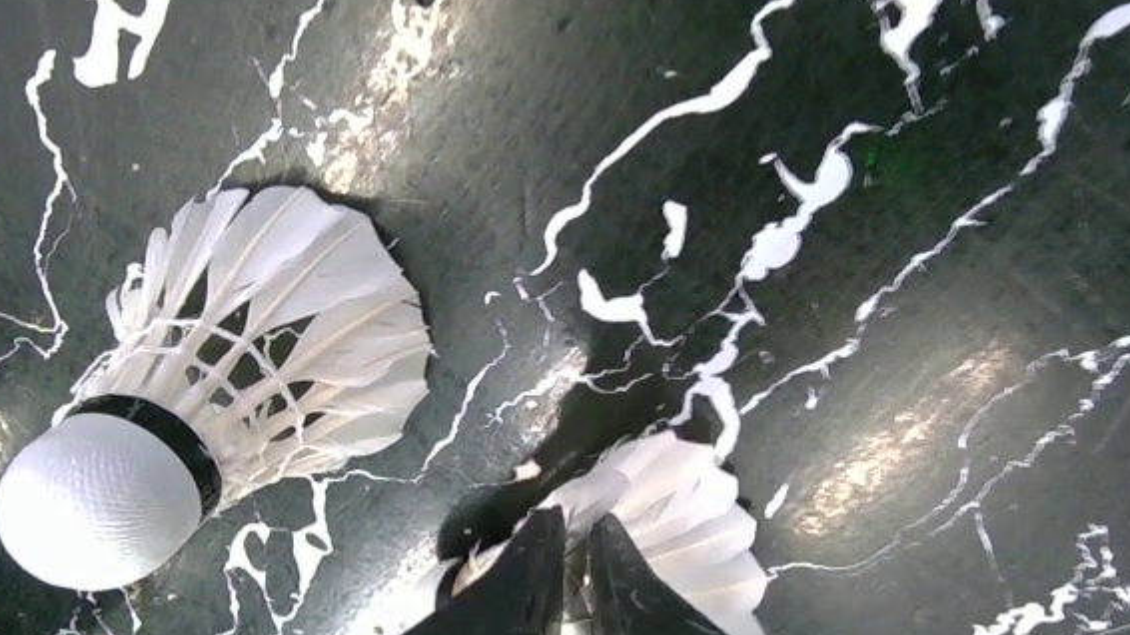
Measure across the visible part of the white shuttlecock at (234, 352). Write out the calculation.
Physical size: about 7.7 cm
Edges: (2, 478), (396, 266)
Size in pixels = sqrt((396 - 2)^2 + (478 - 266)^2) = 447 px
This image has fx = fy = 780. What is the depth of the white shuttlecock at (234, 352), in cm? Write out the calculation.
Distance from the camera = focal length * physical size / size in pixels = 780 * 7.7 / 447 = 13.4 cm
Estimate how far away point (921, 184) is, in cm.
14.3
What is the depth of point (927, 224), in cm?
14.6
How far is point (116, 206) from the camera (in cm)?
16.8
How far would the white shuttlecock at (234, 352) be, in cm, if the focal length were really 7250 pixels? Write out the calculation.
Distance from the camera = focal length * physical size / size in pixels = 7250 * 7.7 / 447 = 124.9 cm
